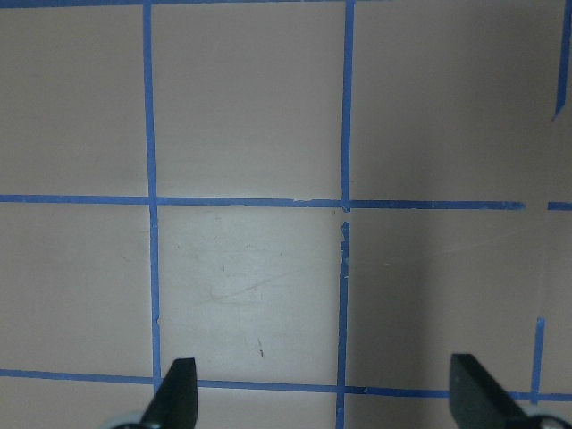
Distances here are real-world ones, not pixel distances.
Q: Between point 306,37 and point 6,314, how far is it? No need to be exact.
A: roughly 52 centimetres
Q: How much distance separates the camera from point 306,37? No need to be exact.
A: roughly 48 centimetres
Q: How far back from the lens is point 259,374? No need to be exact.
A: roughly 53 centimetres
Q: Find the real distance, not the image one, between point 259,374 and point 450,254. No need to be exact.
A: roughly 28 centimetres
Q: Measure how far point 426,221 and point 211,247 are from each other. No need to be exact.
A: roughly 26 centimetres
